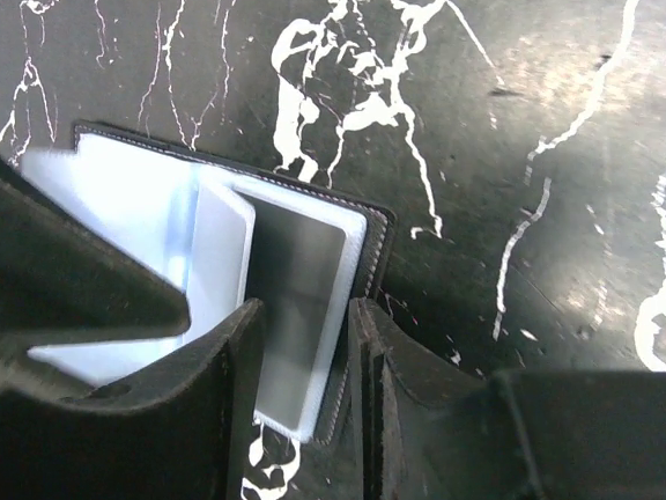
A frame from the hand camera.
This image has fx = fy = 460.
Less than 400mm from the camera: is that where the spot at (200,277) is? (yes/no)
Yes.
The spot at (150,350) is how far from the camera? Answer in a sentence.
That's 204mm.
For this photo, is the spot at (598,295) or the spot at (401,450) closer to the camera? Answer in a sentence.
The closer one is the spot at (401,450).
